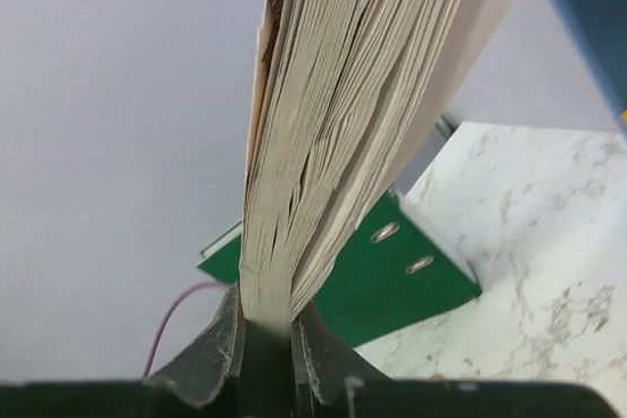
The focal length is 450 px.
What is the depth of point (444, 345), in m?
0.646
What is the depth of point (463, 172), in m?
0.821
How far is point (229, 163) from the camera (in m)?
0.814
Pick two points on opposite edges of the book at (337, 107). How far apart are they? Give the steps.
Physical size: about 4.1 cm
Edges: (257, 56), (412, 154)
Size in the image = sqrt((412 - 257)^2 + (154 - 56)^2) = 183 px
